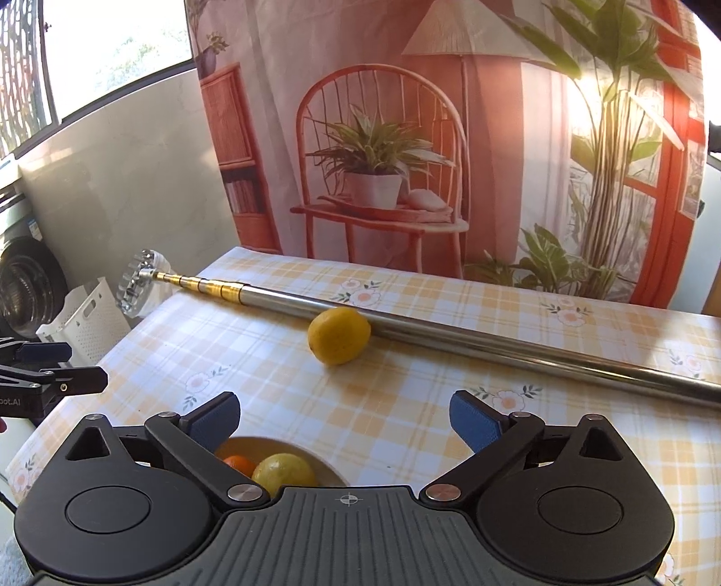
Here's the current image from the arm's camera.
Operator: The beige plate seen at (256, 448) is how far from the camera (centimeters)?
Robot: 24.8 cm
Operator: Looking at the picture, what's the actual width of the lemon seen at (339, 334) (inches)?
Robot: 2.3 in
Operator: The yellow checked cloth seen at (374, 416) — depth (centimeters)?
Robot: 28.8 cm
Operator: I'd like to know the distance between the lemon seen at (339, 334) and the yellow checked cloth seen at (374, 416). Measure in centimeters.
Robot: 8.3 cm
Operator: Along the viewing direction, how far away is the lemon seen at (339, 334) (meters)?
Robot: 0.318 m
